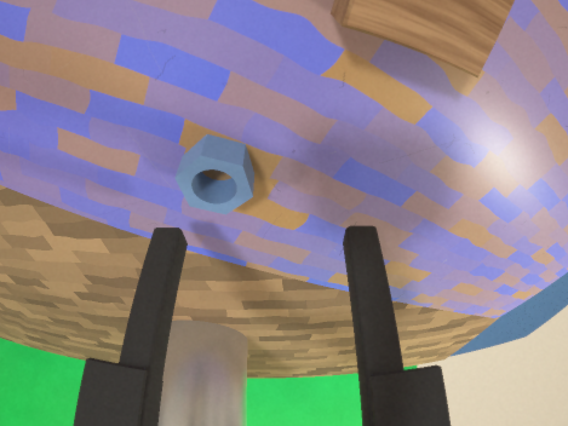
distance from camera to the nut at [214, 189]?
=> 0.121 m
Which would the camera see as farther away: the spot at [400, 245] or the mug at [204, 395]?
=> the mug at [204, 395]
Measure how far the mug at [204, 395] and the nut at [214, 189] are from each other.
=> 0.166 m
